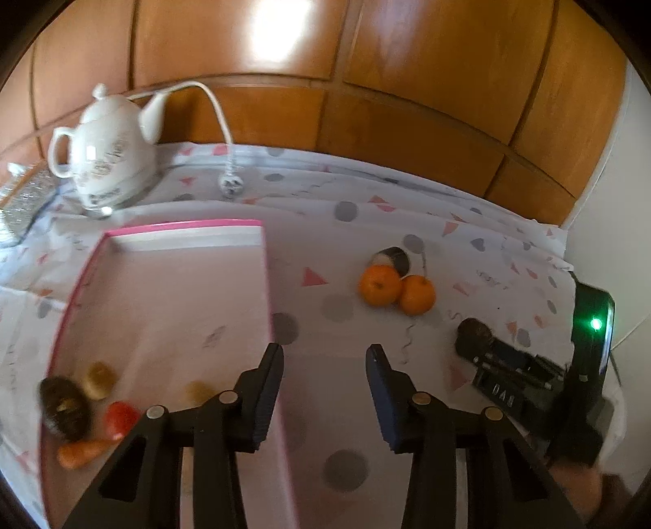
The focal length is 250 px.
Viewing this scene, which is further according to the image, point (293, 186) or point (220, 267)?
point (293, 186)

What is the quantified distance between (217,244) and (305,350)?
139mm

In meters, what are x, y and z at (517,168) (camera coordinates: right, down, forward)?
(0.441, -0.262, 0.394)

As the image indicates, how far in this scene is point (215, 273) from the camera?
0.707 feet

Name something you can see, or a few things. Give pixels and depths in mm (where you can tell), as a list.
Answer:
- red tomato [120, 417]
- silver tissue box [25, 195]
- carrot [79, 454]
- dark fruit [474, 328]: 216 mm
- pink tray [262, 285]: 212 mm
- white teapot-shaped kettle [108, 163]

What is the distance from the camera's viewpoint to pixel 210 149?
1.121ft

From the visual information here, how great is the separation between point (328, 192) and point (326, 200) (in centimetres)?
4.7

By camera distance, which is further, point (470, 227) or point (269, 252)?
point (470, 227)

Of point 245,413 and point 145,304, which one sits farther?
point 145,304

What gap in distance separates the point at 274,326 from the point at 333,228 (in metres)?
0.149

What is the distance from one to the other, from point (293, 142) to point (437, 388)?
0.420m

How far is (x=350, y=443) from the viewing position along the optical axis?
0.146 meters

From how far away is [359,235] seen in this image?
0.299 metres

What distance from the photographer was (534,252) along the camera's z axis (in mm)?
367

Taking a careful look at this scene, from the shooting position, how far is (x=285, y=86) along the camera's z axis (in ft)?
1.013

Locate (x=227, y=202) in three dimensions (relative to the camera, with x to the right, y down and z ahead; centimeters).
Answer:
(-11.1, -9.3, 26.3)

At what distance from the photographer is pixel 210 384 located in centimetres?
15.2

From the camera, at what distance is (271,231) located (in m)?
0.267
